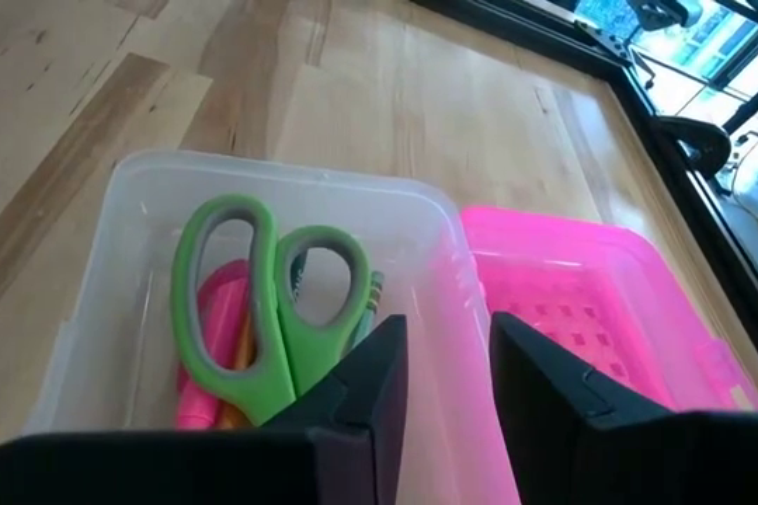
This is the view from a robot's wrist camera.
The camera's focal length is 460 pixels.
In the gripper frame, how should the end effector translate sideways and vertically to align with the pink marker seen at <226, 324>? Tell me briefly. The gripper should go 0.070 meters left and 0.020 meters down.
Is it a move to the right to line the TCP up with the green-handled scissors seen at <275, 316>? No
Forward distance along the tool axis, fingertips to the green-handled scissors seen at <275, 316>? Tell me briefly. That'd be 0.040 meters.
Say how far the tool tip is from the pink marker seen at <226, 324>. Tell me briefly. About 0.084 meters from the pink marker seen at <226, 324>.
